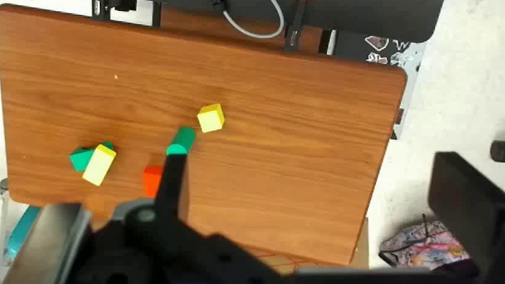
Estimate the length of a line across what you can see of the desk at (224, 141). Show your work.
Real size ≈ 59.2 cm
Opposite edges: (3, 104), (378, 168)
Apparent size = √((378 - 3)² + (168 - 104)²) = 380 px
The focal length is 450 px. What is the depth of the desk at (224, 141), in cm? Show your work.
Distance from the camera = focal length · real size / apparent size = 450 · 59.2 / 380 = 70.1 cm
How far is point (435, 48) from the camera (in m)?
1.320
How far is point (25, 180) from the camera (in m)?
0.772
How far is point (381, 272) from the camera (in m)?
0.098
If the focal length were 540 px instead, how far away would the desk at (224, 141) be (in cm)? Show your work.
Distance from the camera = focal length · real size / apparent size = 540 · 59.2 / 380 = 84.1 cm
